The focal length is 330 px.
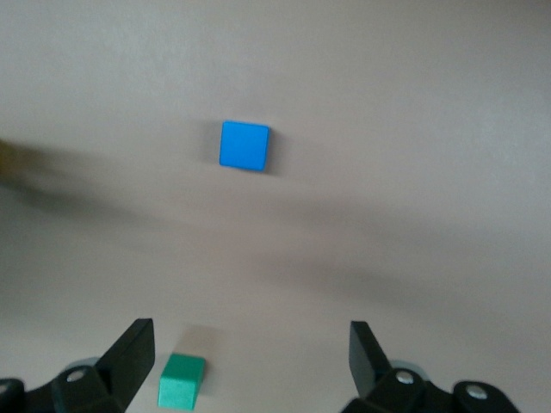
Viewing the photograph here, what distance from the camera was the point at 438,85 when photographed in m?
0.39

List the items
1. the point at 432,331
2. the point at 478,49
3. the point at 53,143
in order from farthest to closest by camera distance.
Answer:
the point at 432,331
the point at 53,143
the point at 478,49

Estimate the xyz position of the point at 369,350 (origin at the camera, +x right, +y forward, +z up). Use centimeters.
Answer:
(3.4, 12.1, -5.2)

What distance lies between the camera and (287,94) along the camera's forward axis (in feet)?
1.29

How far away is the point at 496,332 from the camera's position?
1.537ft

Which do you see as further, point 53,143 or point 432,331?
point 432,331

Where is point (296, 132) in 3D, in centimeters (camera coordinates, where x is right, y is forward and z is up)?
(2.3, 40.5, 9.1)

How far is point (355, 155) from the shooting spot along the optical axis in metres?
0.41

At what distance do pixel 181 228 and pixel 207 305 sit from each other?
11.5cm

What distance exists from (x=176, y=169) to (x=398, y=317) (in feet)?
1.19

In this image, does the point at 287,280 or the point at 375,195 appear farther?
the point at 287,280

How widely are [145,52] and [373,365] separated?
1.325 ft

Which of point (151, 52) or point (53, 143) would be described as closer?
point (151, 52)

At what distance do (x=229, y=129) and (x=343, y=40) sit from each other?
17.0cm

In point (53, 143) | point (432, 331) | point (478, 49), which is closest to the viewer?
point (478, 49)

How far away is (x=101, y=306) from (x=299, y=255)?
287mm

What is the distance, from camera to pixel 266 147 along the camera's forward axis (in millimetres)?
360

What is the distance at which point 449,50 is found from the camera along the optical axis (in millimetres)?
381

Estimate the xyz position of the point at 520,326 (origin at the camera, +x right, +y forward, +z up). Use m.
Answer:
(0.343, 0.466, -0.168)

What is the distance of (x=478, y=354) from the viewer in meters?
0.48

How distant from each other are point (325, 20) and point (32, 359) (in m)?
0.61

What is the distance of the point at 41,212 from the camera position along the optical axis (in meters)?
0.43

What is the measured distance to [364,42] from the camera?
380mm
